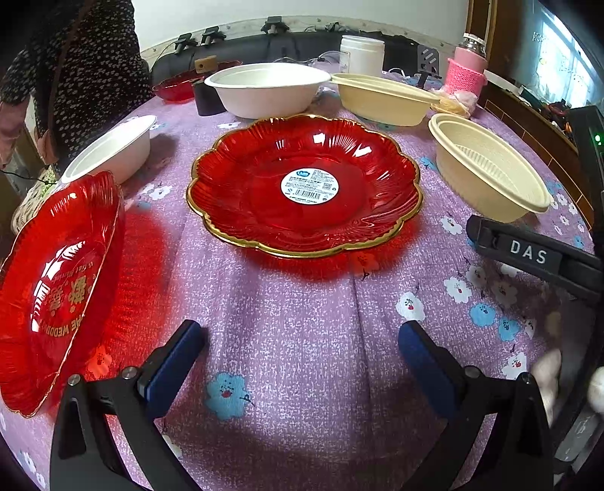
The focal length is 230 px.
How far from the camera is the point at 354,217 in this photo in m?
0.17

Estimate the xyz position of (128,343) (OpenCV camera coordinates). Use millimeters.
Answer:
(-118, 61, 118)

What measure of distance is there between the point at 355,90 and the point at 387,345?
0.34 meters

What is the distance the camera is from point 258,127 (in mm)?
206

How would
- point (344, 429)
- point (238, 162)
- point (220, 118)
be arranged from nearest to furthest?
point (344, 429)
point (238, 162)
point (220, 118)

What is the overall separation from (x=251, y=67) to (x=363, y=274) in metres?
0.41

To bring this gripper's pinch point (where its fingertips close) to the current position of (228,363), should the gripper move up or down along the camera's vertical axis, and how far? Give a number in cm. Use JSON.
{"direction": "down", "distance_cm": 2.8}

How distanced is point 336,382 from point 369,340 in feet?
0.10

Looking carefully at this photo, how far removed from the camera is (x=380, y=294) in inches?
5.63

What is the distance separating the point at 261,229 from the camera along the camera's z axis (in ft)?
0.53

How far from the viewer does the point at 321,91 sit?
1.174ft

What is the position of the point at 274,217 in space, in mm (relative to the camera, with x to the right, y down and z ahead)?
(-21, -28, 174)

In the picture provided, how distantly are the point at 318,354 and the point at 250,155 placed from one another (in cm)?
18.0

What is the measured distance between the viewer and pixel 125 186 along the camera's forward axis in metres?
0.21

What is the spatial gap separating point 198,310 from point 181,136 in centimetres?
26.8

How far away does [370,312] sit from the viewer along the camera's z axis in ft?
0.45

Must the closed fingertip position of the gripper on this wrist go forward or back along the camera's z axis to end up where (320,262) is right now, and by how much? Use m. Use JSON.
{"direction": "forward", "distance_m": 0.026}

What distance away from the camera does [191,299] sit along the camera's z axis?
5.50 inches

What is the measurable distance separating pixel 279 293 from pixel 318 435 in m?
0.09

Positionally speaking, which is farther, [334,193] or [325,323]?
[334,193]

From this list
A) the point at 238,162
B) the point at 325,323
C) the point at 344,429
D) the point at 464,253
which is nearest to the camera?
the point at 344,429

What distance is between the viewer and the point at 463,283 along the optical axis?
0.14m

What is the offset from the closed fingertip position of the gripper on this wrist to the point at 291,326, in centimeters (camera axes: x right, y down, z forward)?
(-0.6, 0.8, 0.2)

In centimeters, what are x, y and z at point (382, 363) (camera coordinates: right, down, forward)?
(4.7, 6.3, 11.8)

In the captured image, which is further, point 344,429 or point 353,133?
point 353,133

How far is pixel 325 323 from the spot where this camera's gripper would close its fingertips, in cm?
1.6

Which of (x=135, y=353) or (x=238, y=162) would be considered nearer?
(x=135, y=353)
